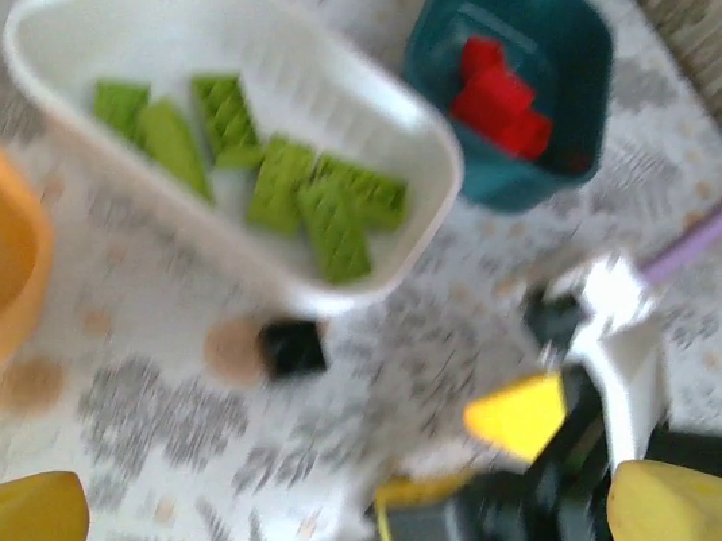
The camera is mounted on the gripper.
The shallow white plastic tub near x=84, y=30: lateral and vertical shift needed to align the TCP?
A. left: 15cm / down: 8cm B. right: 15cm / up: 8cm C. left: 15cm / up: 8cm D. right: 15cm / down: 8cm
C

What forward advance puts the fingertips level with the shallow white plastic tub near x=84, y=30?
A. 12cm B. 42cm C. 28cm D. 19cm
C

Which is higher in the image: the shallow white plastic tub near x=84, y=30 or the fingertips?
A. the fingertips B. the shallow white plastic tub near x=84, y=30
B

